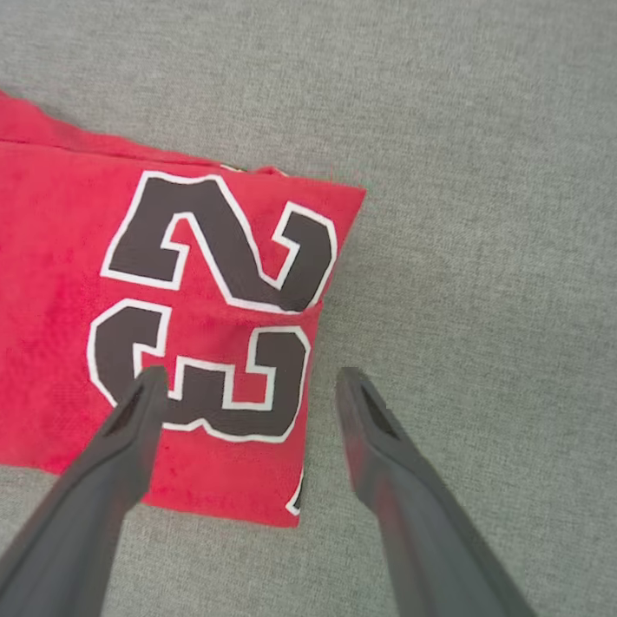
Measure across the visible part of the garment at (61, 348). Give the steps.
Actual size ≈ 14.4 cm
Opposite edges: (40, 467), (99, 135)
Size in pixels = √((99 - 40)² + (467 - 135)²) = 337 px
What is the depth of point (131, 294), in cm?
14.2
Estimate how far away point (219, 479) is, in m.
0.17
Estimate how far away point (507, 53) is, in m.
0.18
